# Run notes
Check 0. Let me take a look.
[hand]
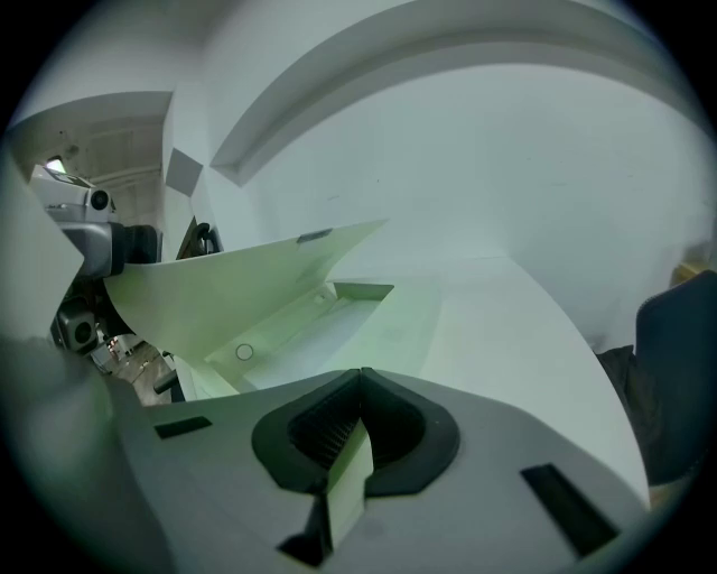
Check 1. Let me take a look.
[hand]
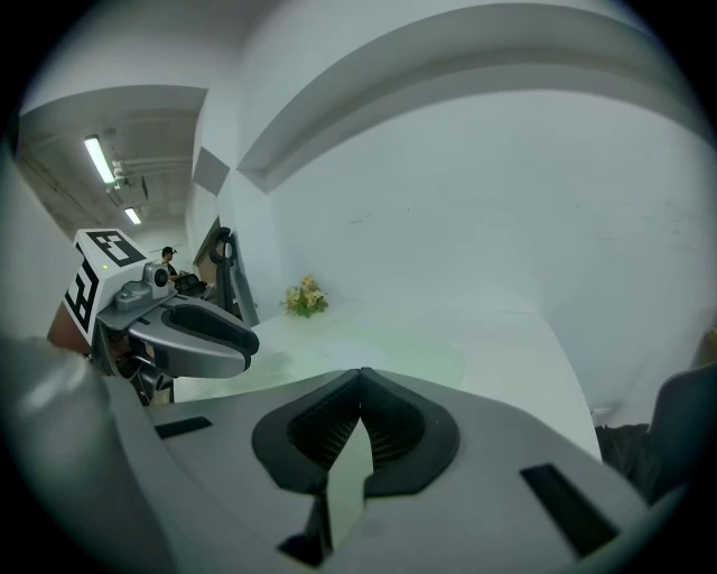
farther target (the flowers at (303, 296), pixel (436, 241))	flowers at (303, 296)
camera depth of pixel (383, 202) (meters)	0.466
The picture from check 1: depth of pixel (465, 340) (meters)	0.300
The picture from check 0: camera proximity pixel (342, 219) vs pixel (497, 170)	pixel (497, 170)
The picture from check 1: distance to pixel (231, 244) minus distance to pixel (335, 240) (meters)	0.150
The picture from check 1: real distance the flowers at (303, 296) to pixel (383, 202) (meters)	0.403
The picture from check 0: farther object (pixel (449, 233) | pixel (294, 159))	pixel (294, 159)
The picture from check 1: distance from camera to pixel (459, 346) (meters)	0.286
